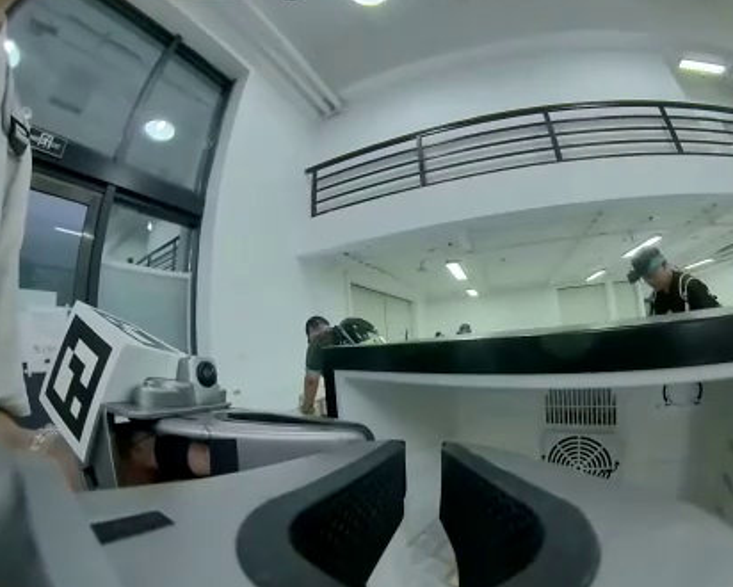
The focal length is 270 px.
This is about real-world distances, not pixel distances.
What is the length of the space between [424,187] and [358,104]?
6.294 ft

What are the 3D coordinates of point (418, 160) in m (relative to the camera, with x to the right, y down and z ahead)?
(0.580, -1.599, 3.033)

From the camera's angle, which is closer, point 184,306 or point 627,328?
point 627,328

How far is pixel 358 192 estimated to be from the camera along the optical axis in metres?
3.408

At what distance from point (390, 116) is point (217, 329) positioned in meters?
3.249

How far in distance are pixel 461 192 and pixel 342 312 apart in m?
2.475

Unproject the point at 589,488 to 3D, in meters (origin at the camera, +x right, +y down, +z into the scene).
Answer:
(0.060, 0.055, 0.048)

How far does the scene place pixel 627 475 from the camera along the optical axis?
0.182 meters

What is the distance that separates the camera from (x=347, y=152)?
351.4cm

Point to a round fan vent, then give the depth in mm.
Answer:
(579, 454), 225 mm

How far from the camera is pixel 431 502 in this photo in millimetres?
300

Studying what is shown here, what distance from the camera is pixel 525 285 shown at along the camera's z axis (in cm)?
458.4

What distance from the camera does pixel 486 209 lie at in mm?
2475

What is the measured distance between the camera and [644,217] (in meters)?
2.191

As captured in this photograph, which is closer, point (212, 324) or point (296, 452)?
point (296, 452)

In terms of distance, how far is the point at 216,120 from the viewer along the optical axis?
291.9cm

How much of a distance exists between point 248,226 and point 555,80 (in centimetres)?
396.8

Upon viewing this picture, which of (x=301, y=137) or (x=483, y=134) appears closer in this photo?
(x=483, y=134)
